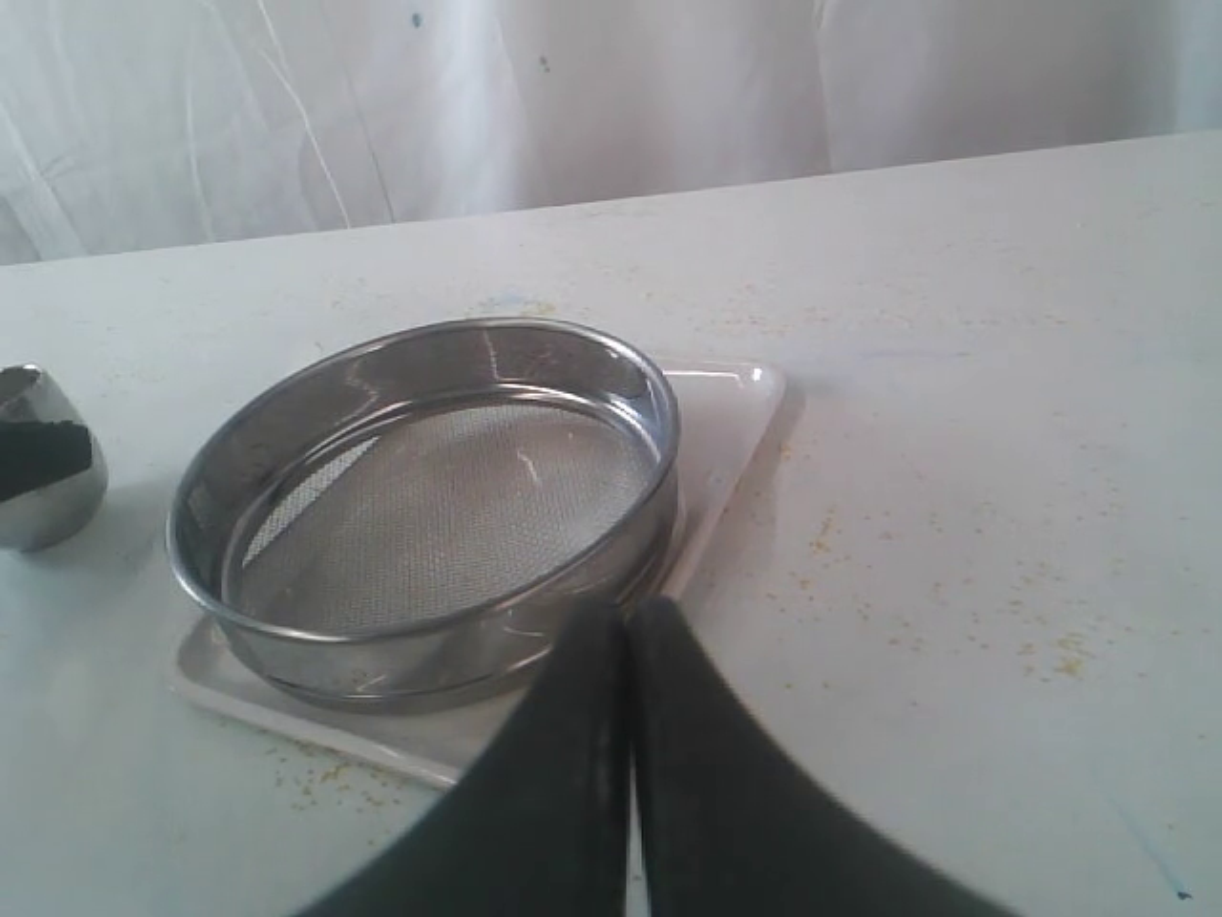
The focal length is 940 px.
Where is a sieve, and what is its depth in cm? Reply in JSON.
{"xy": [392, 530], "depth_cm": 42.4}
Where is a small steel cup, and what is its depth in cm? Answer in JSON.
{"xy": [52, 467], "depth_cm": 43.3}
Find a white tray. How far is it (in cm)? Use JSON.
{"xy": [728, 400], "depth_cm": 46.5}
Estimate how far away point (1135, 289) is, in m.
0.484
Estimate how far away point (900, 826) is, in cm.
27.2
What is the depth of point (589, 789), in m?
0.075
